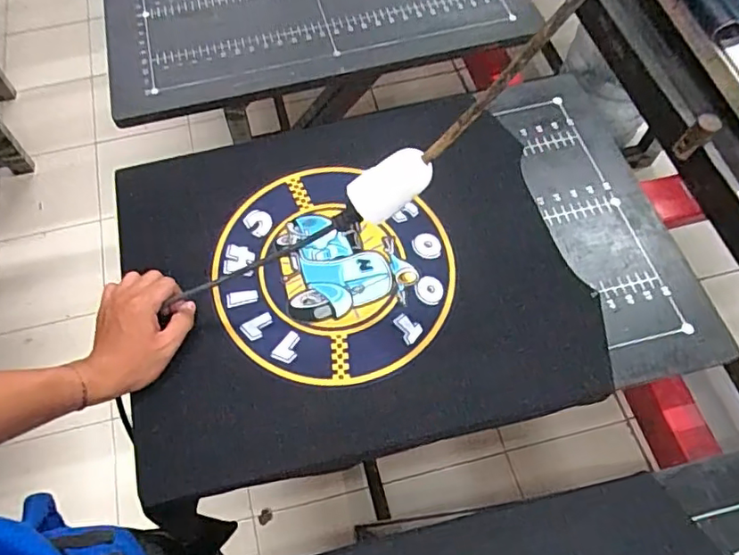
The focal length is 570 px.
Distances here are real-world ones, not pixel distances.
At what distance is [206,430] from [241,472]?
0.05 metres

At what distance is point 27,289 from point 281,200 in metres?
1.42

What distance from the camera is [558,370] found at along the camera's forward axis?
0.57 m

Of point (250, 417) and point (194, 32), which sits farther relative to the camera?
point (194, 32)

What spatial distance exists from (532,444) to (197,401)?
106.1 cm

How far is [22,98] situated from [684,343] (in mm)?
2471

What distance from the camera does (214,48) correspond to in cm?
80.1

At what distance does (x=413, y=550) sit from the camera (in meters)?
0.50

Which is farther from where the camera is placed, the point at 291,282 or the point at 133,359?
the point at 291,282

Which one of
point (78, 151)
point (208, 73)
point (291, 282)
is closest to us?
point (291, 282)

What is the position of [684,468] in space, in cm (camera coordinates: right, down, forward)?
(28.3, 17.2, 53.4)

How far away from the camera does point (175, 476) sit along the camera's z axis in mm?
516

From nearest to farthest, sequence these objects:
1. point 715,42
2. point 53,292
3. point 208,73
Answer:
point 715,42, point 208,73, point 53,292

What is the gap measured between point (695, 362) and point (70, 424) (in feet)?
4.62

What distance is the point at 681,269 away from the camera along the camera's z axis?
2.107 feet

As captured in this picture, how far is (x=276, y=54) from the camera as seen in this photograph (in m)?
0.81

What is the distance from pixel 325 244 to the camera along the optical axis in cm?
63.9

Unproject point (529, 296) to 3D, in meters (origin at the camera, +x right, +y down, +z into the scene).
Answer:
(0.169, 0.020, 0.616)

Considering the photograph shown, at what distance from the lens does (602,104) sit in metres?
1.65

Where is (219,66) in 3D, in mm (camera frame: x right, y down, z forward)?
(-215, -302, 797)

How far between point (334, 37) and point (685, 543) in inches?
28.83

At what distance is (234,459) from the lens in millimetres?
534

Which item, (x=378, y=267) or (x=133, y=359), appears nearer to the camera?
(x=133, y=359)
